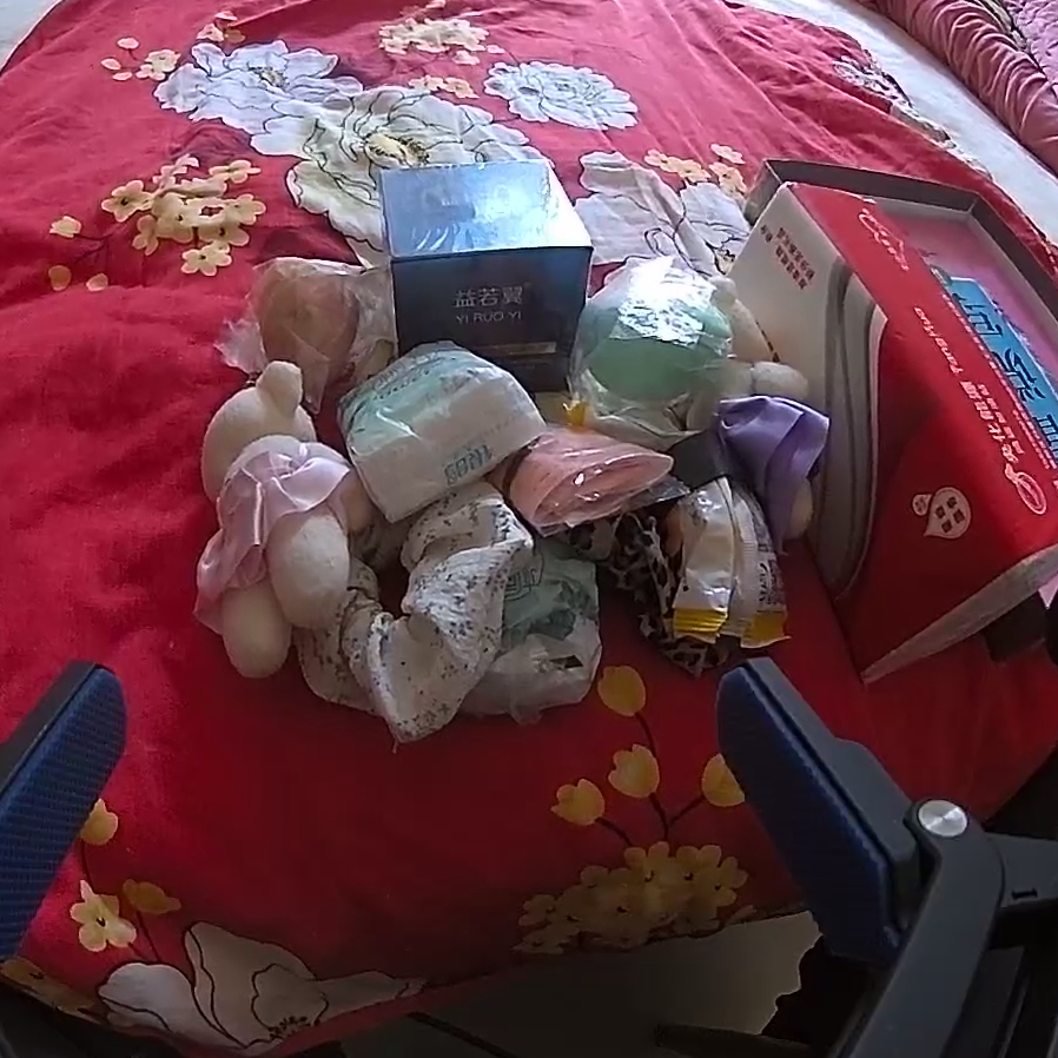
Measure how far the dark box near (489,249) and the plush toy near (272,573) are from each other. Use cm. That's roughly 13.7cm.
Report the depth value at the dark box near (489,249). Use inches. Looks like 9.8in.
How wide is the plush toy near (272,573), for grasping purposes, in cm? It measures about 4.4cm.
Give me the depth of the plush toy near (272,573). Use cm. The plush toy near (272,573) sits about 18.8cm away.
